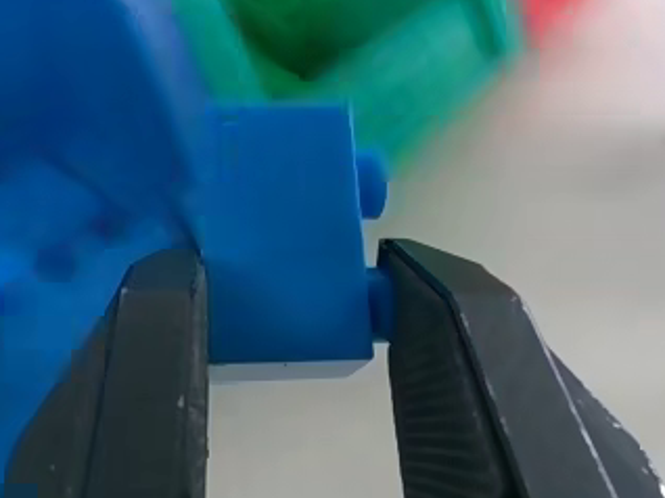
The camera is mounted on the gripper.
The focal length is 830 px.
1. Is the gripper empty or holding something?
Holding something
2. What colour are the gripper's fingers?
The gripper's fingers are dark grey to black.
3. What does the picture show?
A close-up of a gripper holding a blue block with round studs above a pale surface, with blurry blue, green and red things around it.
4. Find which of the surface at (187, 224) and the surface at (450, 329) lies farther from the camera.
the surface at (187, 224)
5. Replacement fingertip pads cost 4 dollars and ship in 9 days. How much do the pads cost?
The pads cost 4 dollars.
